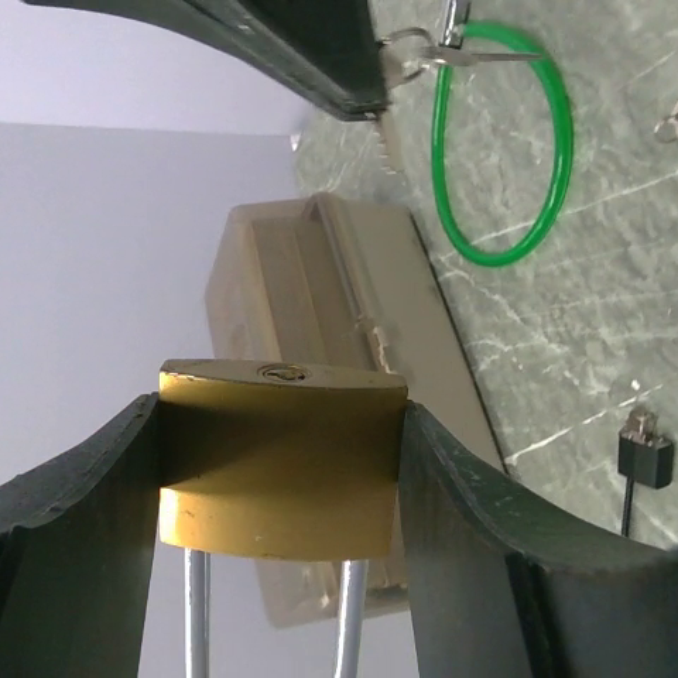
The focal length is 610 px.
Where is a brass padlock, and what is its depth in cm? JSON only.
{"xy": [277, 430], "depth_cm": 13.7}
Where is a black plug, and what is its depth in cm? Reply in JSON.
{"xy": [647, 448], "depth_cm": 41.7}
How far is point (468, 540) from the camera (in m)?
0.079
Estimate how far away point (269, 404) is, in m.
0.135
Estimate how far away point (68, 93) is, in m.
0.869
